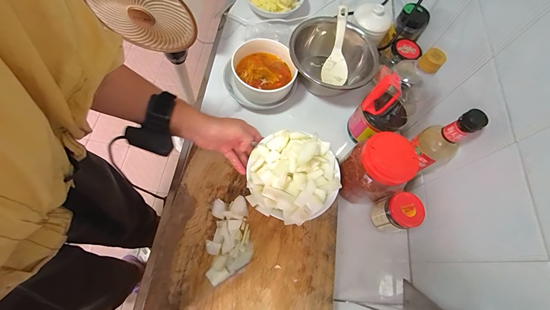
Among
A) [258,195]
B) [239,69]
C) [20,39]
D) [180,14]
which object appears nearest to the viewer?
[20,39]

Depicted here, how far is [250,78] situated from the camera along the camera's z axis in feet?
2.006

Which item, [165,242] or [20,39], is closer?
[20,39]

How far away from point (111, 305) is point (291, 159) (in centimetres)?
62.5

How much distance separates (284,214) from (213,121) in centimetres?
19.6

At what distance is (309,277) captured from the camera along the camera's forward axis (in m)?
0.465

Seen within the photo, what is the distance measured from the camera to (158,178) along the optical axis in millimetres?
1298

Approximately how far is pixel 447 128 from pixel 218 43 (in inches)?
22.32

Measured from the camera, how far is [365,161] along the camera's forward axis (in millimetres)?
457

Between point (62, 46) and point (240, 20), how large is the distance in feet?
1.703

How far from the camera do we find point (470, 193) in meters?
0.452

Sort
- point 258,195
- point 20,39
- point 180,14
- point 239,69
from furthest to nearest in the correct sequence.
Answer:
1. point 239,69
2. point 180,14
3. point 258,195
4. point 20,39

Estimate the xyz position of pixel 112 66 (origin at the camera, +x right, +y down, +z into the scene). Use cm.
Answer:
(-22.3, -12.2, 35.9)

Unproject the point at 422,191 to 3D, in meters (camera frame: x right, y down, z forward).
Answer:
(0.306, 0.077, 0.542)

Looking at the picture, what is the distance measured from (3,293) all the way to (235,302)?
309 millimetres

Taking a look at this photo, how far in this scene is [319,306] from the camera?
0.449 meters

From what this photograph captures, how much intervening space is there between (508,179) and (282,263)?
0.382 metres

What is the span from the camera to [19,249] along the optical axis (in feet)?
1.117

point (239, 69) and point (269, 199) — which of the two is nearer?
point (269, 199)

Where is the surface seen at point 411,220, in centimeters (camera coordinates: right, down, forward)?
(24.4, 11.7, 46.7)

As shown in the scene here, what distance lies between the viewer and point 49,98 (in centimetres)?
29.4

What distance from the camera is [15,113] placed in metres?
0.232

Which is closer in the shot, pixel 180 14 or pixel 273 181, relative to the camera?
pixel 273 181
